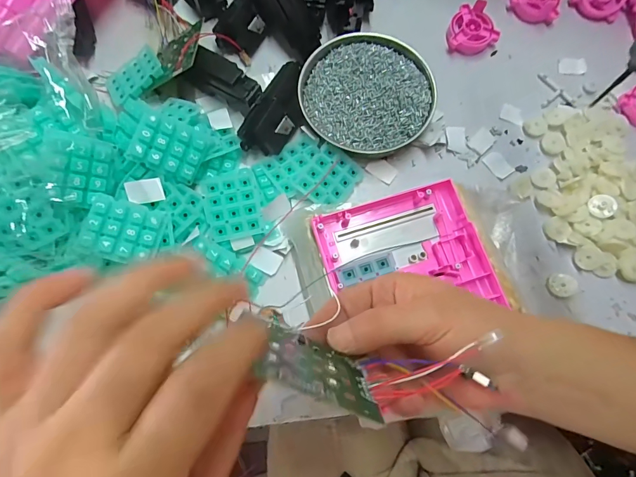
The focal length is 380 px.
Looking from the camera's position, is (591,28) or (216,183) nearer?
(216,183)

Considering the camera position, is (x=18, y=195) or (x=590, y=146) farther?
(x=590, y=146)

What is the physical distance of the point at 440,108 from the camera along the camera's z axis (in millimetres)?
404

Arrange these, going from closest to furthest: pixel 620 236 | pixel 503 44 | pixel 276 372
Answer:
pixel 276 372
pixel 620 236
pixel 503 44

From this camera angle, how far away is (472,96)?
1.353 ft

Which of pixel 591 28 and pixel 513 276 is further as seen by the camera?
pixel 591 28

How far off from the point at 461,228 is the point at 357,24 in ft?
0.826

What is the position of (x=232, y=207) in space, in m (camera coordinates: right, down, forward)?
(-0.078, -0.029, 0.345)

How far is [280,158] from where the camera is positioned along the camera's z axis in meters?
0.378

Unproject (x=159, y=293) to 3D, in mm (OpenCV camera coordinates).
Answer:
(-60, 21, 143)

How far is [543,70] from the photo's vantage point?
1.374 ft

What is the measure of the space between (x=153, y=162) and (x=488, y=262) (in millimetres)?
300

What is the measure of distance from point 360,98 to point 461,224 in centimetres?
17.1

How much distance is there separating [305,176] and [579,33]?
0.360m

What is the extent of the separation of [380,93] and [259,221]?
0.618 feet

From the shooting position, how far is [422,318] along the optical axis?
0.652 ft

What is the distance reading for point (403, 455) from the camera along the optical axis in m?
0.385

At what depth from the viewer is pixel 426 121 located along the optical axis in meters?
0.379

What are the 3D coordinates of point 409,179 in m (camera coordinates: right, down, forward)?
(0.092, -0.059, 0.382)

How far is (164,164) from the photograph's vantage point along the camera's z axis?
0.336 metres

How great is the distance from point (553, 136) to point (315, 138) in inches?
9.79

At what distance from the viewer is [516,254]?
0.362m

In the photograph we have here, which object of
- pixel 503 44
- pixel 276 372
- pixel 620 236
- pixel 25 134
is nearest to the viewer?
pixel 276 372
